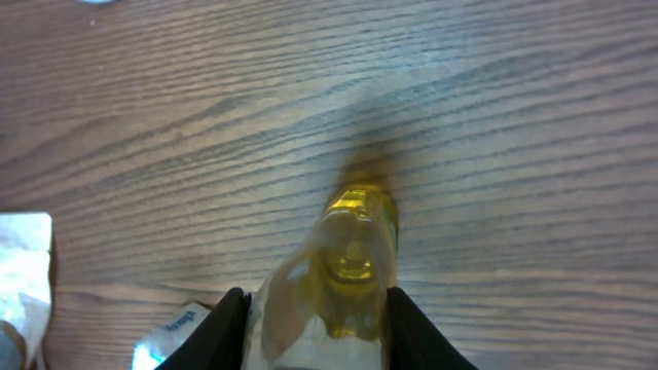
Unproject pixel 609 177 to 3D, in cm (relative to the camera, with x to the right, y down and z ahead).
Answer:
(15.2, -0.3, 17.7)

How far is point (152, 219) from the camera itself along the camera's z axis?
0.23 m

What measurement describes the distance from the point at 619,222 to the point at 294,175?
18.3 cm

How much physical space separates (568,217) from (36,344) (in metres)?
0.38

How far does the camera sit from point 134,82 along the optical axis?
8.51 inches

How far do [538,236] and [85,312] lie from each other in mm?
318

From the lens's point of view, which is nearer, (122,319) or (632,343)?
(632,343)

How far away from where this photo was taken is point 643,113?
0.17m

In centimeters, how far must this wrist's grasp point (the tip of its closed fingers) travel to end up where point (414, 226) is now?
11.7

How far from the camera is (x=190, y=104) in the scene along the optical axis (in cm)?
21.1

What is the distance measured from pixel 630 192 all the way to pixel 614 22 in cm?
8.8

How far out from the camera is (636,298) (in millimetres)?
183

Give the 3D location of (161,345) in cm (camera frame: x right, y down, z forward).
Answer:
(-9.3, 9.2, 18.6)

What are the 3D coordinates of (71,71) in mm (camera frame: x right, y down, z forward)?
(-172, -75, 223)

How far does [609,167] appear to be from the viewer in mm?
176

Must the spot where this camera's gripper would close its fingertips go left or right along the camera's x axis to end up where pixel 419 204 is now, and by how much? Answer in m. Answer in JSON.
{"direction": "right", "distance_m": 0.055}

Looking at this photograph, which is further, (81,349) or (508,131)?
(81,349)

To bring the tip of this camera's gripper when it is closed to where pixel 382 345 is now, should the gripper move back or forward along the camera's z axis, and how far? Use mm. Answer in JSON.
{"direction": "back", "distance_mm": 18}

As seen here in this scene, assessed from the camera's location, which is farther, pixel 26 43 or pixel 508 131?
pixel 26 43

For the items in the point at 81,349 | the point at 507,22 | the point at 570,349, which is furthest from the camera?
the point at 81,349

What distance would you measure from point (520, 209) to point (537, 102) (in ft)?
0.19

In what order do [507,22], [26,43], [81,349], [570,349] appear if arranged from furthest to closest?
1. [81,349]
2. [26,43]
3. [570,349]
4. [507,22]

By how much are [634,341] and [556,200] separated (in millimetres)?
93

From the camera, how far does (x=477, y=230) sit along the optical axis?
193mm

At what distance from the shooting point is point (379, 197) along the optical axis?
19.5 cm

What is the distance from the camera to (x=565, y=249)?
7.31 inches

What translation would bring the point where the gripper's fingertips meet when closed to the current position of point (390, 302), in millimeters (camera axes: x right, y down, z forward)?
(17, -4, -8)
